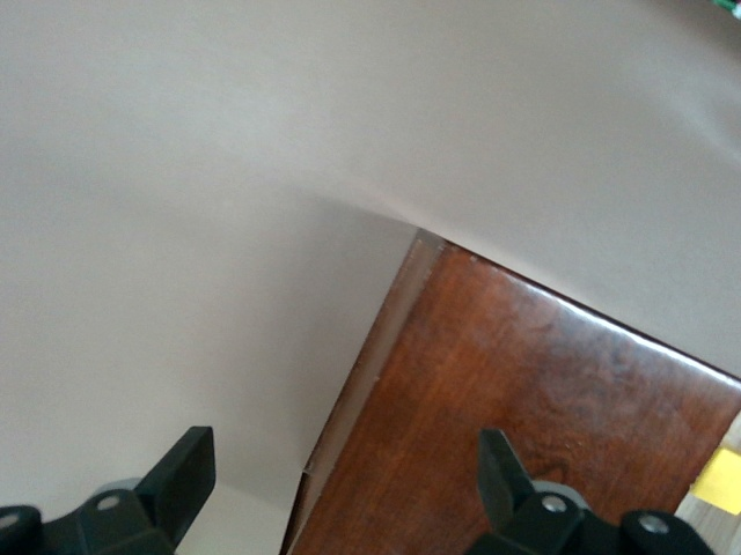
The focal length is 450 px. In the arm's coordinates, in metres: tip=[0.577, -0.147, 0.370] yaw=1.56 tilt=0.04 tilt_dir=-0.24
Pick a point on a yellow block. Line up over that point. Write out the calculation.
Yellow block: at (716, 486)
Spot straight below the gripper: (368, 295)
Gap right in the image ≈ 0.300 m
Gap up in the image ≈ -0.147 m
Image right, in the arm's axes = (cos(yaw), sin(yaw)) = (cos(1.56), sin(1.56)) = (0.011, 1.000)
Image up, in the arm's axes = (-sin(yaw), cos(yaw)) = (-1.000, 0.011)
Move = gap right · image right + gap up · image up = 0.300 · (0.011, 1.000) + (-0.147) · (-1.000, 0.011) = (0.150, 0.298) m
Goal = tip + move = (0.577, -0.147) + (0.150, 0.298) = (0.727, 0.151) m
Distance to move = √(0.150² + 0.298²) = 0.334 m
Lined up before moving (within 0.02 m)? 0.334 ≥ 0.02, so no
